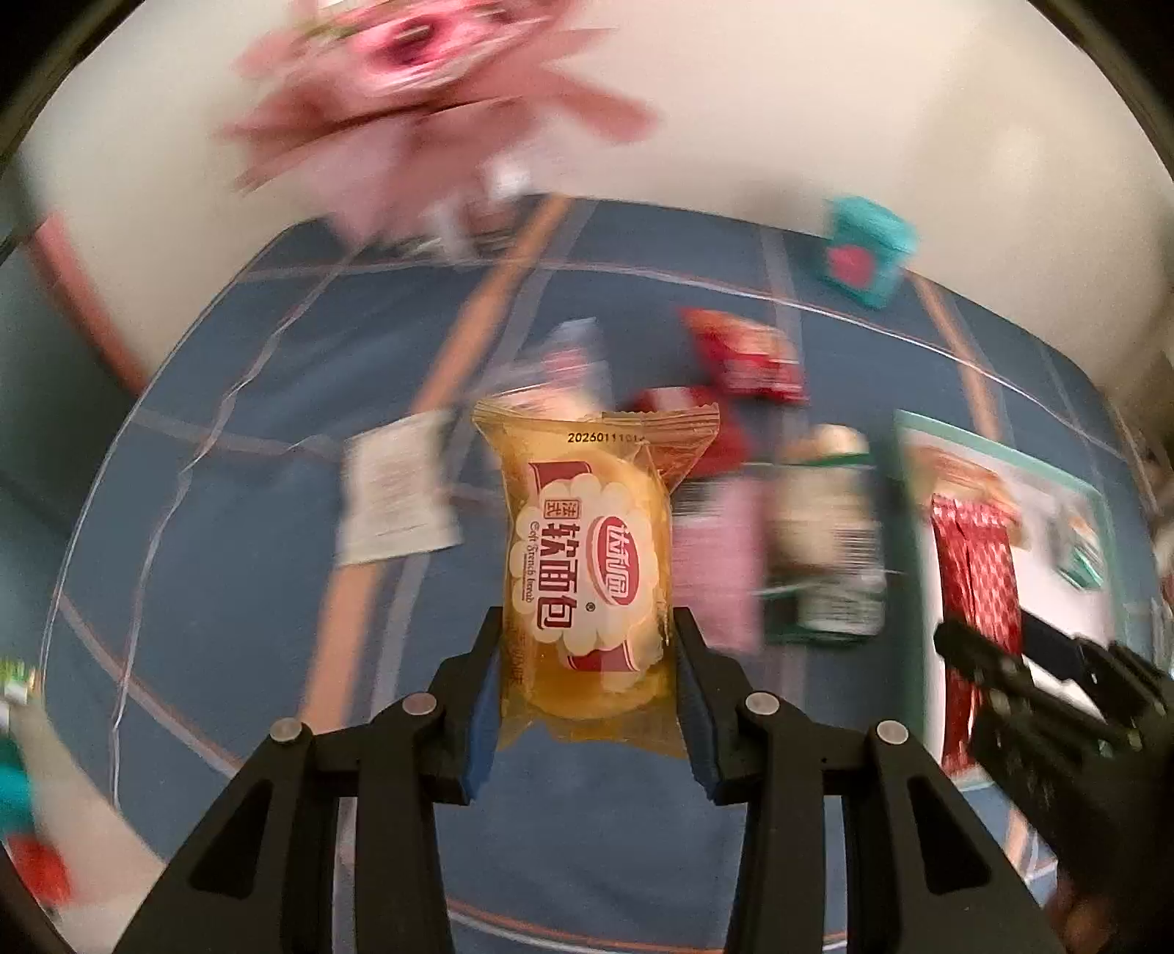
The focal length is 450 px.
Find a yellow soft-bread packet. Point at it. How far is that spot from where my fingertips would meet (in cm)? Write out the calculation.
Where the fingertips would meet: pixel (583, 622), depth ≈ 13.1 cm
Yellow soft-bread packet: pixel (588, 555), depth ≈ 10.2 cm
Ahead = object depth - fingertip depth = 10.2 - 13.1 = -2.9 cm
Right of the fingertips ≈ 0.1 cm
Down from the fingertips ≈ -2.3 cm
Distance = √(ahead² + right² + down²) = √((-2.9)² + 0.1² + (-2.3)²) = 3.7 cm
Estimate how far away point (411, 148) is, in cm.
22.3
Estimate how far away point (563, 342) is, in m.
0.23
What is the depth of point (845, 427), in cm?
26.1
